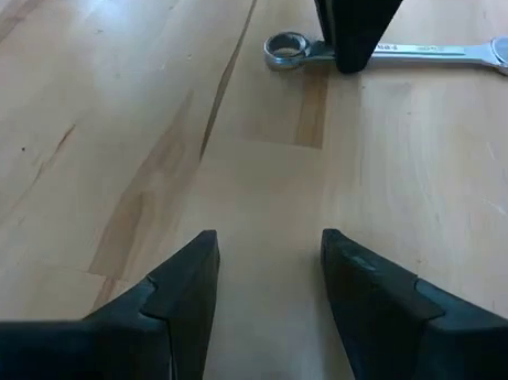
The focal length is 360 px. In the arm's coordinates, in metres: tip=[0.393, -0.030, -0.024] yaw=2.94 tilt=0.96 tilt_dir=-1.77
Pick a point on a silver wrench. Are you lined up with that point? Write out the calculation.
Silver wrench: at (507, 54)
Going straight down, the gripper lands at: (270, 248)
Gap right in the picture ≈ 0.103 m
Gap up in the picture ≈ 0.082 m
Picture right, in the arm's axes = (cos(yaw), sin(yaw)) = (cos(2.94), sin(2.94)) = (-0.980, 0.200)
Picture up, in the arm's axes = (-sin(yaw), cos(yaw)) = (-0.200, -0.980)
Move = gap right × picture right + gap up × picture up = 0.103 × (-0.980, 0.200) + 0.082 × (-0.200, -0.980) = (-0.117, -0.060) m
Goal = tip + move = (0.393, -0.030) + (-0.117, -0.060) = (0.276, -0.090) m
Length of the move = √((-0.117)² + (-0.060)²) = 0.131 m
Lined up (within 0.02 m)? 0.131 ≥ 0.02, so no
